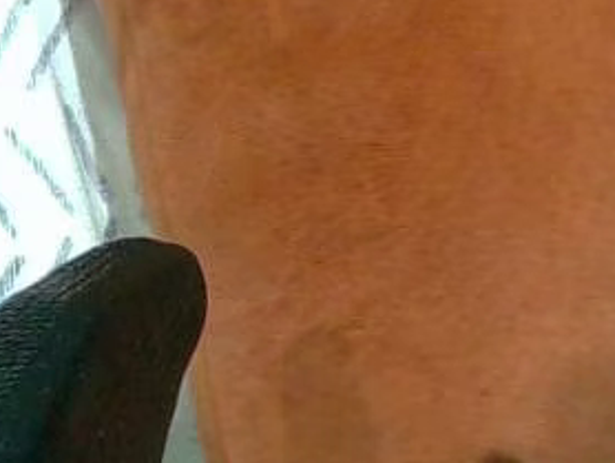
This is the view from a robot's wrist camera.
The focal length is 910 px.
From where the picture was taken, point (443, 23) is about 19.2 cm away.
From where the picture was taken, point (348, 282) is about 18.0 cm away.
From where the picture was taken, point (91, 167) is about 25.6 cm away.
